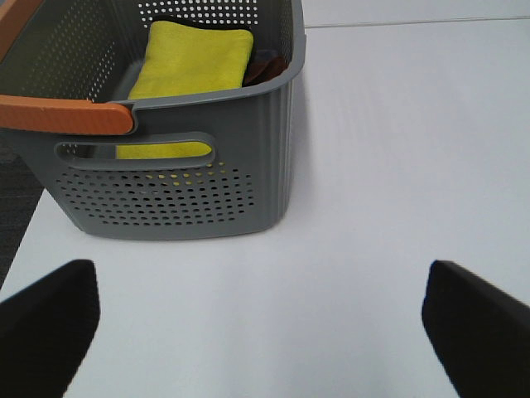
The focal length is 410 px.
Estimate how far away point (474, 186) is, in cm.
42.8
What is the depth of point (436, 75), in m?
0.55
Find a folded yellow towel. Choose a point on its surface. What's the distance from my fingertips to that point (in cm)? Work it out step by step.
Where the fingertips would meet: at (263, 288), depth ≈ 12.1 cm
Folded yellow towel: at (195, 55), depth ≈ 52.3 cm
Forward = object depth - fingertip depth = 52.3 - 12.1 = 40.2 cm
Right of the fingertips ≈ -8.7 cm
Down from the fingertips ≈ -19.1 cm
Distance = √(forward² + right² + down²) = √(40.2² + (-8.7)² + (-19.1)²) = 45.3 cm
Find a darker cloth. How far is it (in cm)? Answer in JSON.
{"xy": [267, 65], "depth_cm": 52.3}
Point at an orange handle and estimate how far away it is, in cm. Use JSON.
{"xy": [65, 114], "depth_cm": 25.6}
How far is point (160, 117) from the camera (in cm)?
26.5
